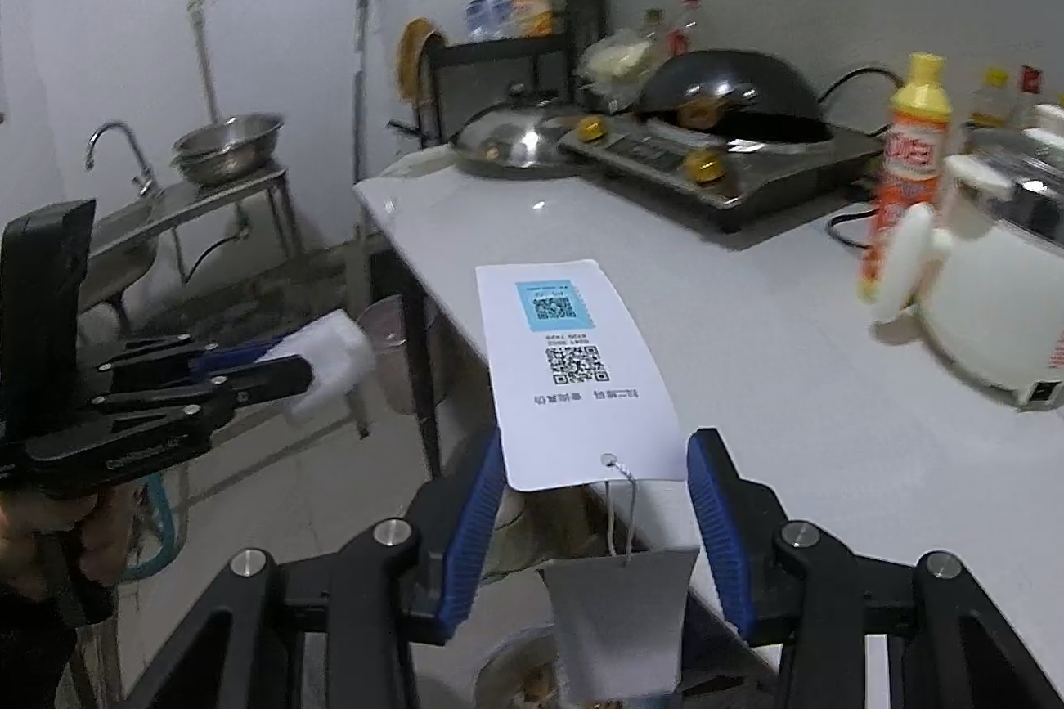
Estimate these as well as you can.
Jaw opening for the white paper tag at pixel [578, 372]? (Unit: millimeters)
Around 49 mm
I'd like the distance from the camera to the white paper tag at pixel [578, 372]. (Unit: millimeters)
Around 140 mm
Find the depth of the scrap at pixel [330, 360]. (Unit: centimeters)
Around 22.5 cm
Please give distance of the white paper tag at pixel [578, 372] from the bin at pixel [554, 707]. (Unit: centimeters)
Around 68.6 cm
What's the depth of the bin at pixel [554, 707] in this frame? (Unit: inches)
Around 21.4 in
